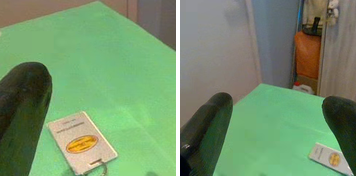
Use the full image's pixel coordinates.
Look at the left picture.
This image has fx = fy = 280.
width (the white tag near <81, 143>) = 1.8 inches
